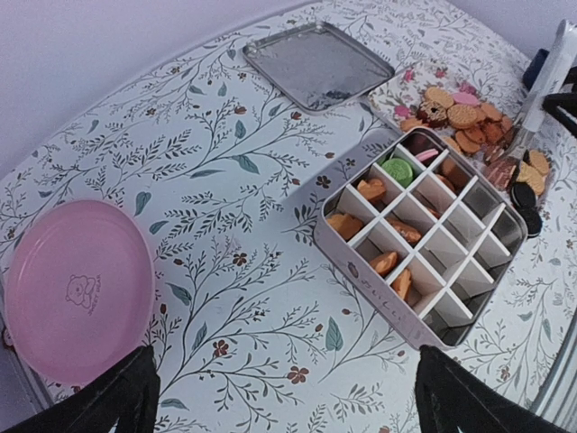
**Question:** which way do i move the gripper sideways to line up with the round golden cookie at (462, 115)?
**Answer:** right

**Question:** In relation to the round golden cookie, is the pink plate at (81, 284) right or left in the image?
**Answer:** left

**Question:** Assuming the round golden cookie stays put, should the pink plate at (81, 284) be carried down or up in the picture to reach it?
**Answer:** up

